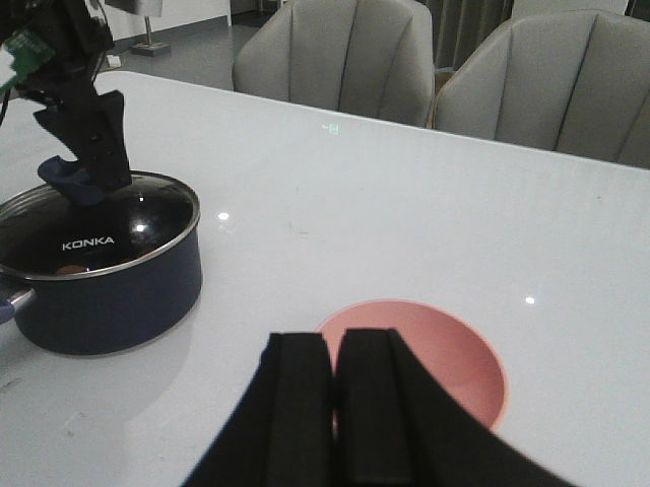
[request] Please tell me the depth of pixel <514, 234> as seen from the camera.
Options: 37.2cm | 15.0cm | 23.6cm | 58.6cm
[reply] 58.6cm
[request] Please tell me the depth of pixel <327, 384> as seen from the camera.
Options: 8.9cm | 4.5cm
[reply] 8.9cm
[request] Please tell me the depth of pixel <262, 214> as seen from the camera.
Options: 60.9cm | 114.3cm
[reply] 60.9cm
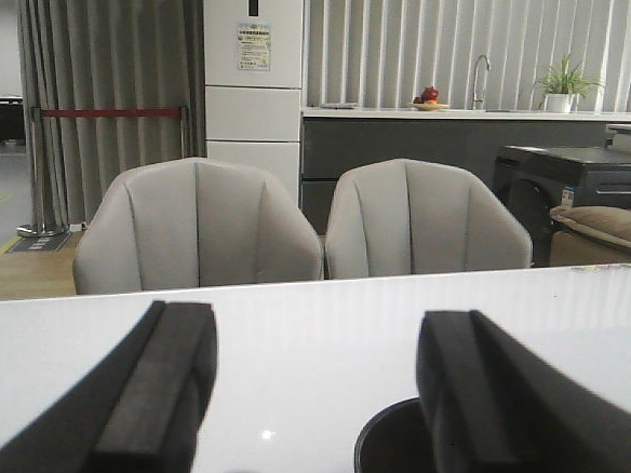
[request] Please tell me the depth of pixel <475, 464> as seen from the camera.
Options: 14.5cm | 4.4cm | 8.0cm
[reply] 8.0cm
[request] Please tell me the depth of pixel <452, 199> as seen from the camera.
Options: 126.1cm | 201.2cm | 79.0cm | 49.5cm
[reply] 126.1cm
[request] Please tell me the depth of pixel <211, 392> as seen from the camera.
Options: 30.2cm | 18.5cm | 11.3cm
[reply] 11.3cm
